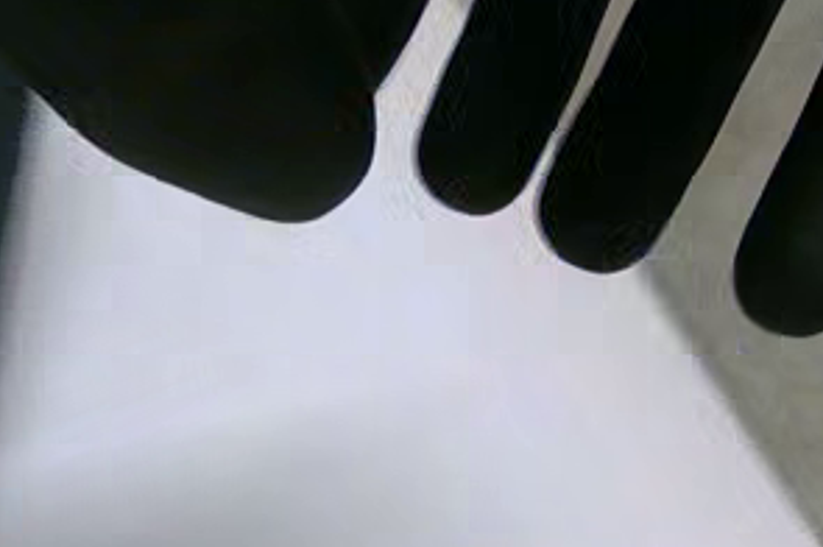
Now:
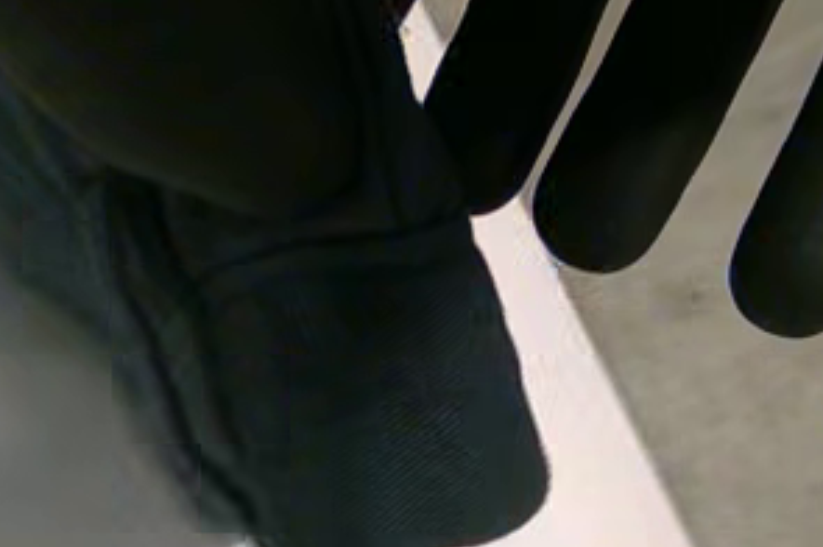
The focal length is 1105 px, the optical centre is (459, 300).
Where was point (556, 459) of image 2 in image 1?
out of view
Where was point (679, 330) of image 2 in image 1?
out of view
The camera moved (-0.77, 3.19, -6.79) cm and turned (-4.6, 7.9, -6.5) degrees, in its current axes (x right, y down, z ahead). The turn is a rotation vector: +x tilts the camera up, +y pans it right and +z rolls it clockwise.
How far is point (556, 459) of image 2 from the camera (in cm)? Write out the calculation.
Match in image 1: out of view, so can't triangulate
Estimated depth ≈ 62.9 cm
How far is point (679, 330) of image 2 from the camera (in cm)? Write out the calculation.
Match in image 1: out of view, so can't triangulate
Estimated depth ≈ 72.2 cm
